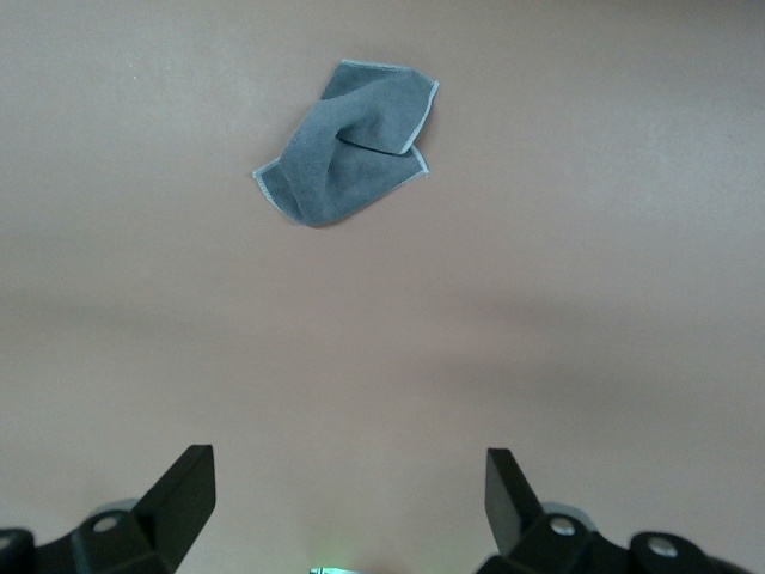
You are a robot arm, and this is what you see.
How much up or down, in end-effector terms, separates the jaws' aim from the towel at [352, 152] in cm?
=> Up by 17.0 centimetres.
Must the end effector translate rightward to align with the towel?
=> No.
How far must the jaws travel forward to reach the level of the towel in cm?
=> 37.5 centimetres.
